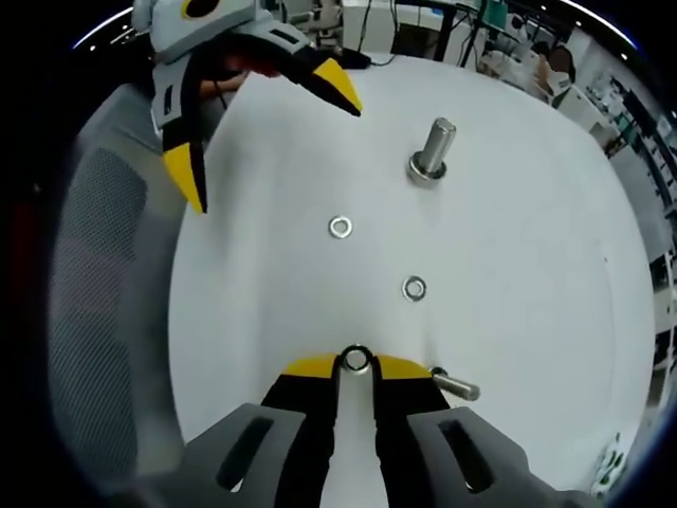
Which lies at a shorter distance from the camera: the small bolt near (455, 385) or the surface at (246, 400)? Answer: small bolt near (455, 385)
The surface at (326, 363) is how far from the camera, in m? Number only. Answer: 0.097
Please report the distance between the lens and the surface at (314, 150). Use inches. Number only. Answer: 8.2
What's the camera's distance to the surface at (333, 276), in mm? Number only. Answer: 165
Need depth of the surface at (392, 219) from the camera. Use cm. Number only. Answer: 18.2
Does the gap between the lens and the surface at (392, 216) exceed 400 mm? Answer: nope
